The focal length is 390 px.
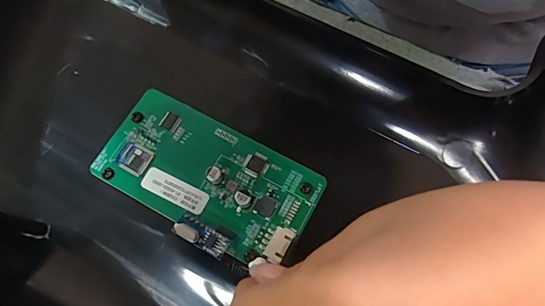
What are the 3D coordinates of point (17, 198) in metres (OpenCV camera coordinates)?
(-0.182, 0.032, 0.276)

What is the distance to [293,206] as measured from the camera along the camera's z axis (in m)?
0.164

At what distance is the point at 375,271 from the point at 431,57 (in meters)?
0.152

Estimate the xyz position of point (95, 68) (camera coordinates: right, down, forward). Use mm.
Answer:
(-143, -69, 314)

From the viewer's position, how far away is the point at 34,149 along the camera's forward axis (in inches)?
11.30

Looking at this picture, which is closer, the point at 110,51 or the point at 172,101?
the point at 172,101

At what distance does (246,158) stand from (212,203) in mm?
24

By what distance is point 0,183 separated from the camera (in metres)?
0.269

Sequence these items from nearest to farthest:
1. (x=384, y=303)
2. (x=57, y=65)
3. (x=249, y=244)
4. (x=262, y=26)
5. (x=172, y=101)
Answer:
(x=384, y=303) < (x=249, y=244) < (x=172, y=101) < (x=57, y=65) < (x=262, y=26)

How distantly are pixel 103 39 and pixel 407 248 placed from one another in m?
0.301

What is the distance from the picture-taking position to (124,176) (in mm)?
167

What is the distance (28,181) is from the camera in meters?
0.283

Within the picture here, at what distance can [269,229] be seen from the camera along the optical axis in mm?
160

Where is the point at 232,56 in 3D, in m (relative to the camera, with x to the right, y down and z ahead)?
(-0.038, -0.091, 0.362)

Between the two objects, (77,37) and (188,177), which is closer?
(188,177)

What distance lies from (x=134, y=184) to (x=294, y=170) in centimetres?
6.9

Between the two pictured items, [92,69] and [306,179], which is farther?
[92,69]

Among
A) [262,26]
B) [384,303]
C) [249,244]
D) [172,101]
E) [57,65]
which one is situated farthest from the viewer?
[262,26]

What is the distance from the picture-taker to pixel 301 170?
169mm

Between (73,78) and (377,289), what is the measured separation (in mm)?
295

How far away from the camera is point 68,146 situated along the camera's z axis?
304mm

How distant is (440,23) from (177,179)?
30.9 centimetres

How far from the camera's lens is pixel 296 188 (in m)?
0.165
